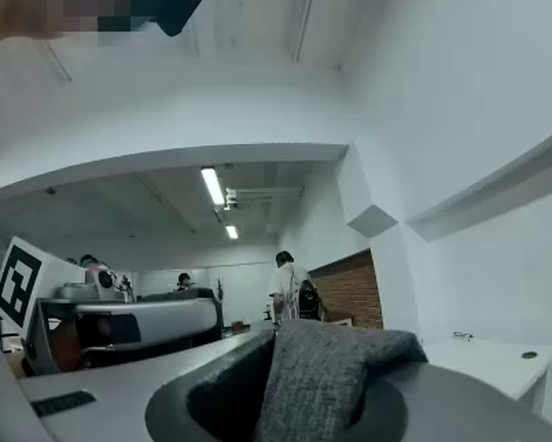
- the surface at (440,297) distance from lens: 1074 mm.
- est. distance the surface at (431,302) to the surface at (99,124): 2913 mm.
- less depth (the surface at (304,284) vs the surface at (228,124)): The surface at (228,124).
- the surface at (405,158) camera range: 1165 mm.
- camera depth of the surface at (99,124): 1425 mm.
